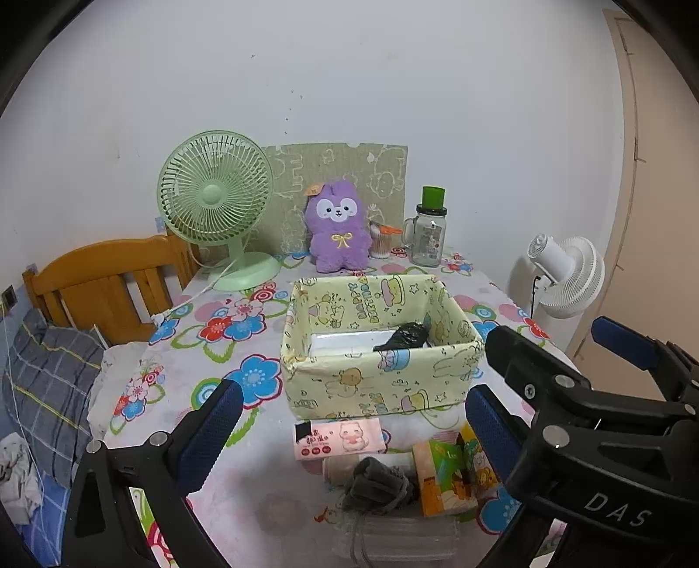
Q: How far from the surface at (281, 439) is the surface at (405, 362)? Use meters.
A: Estimated: 0.156 meters.
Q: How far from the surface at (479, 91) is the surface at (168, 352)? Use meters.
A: Estimated: 0.944 meters.
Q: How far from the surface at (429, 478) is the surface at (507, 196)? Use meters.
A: Estimated: 0.817 meters.
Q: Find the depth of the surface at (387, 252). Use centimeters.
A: The depth is 65.7 centimeters.
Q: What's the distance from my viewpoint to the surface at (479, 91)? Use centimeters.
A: Depth: 50.5 centimeters.
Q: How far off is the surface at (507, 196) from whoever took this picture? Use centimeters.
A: About 68.8 centimeters.
